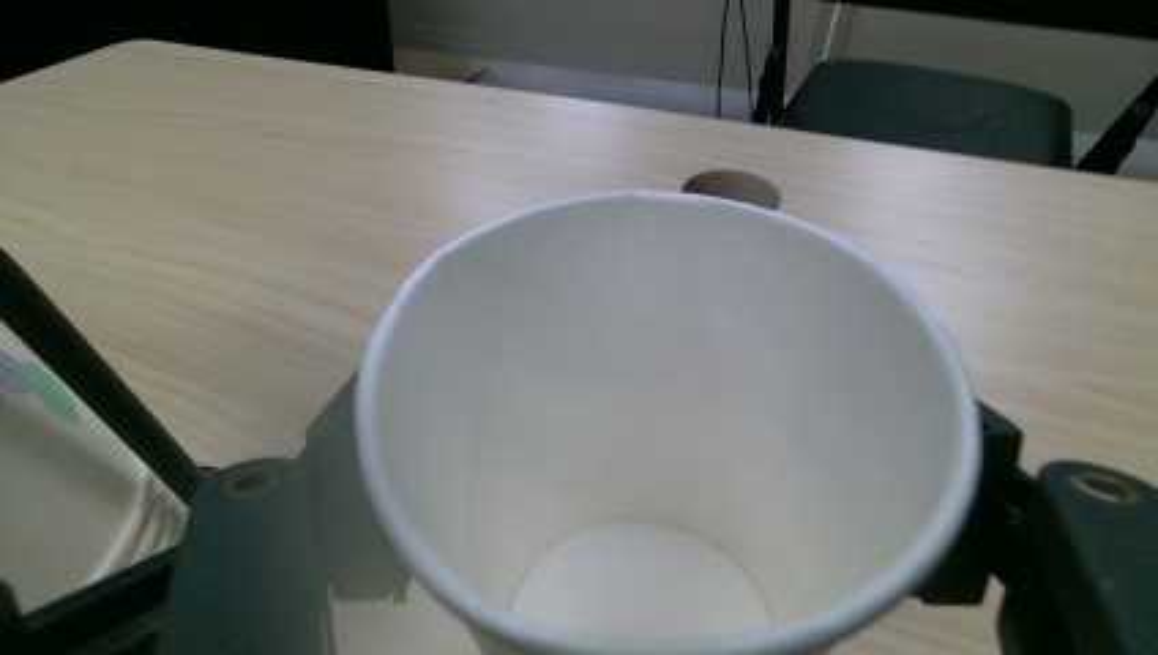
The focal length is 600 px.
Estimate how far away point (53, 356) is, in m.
0.094
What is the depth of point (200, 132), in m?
0.371
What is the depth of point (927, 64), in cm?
114.5
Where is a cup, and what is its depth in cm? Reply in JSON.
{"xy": [670, 410], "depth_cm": 10.5}
